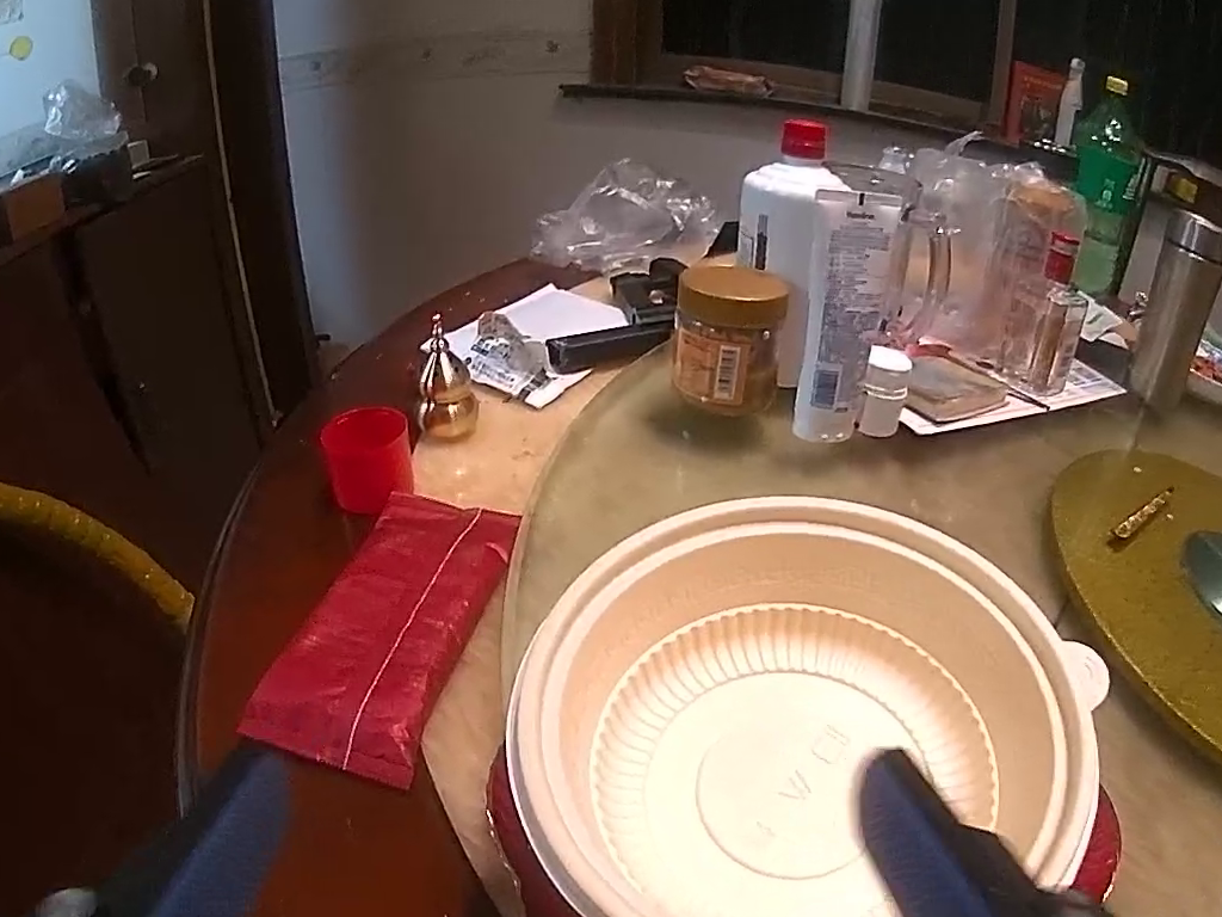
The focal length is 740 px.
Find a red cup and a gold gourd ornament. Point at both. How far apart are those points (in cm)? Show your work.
Red cup: pixel (365, 455), depth ≈ 40.1 cm
Gold gourd ornament: pixel (449, 383), depth ≈ 46.1 cm
Gap across the image ≈ 6.5 cm
Depth gap = 46.1 − 40.1 = 6.0 cm
Total distance = √(gap across the image² + depth gap²) = √(6.5² + 6.0²) = 8.8 cm
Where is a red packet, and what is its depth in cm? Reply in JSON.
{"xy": [389, 634], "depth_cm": 32.5}
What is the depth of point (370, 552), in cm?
36.8
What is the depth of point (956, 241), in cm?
49.2
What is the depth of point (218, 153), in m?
1.179
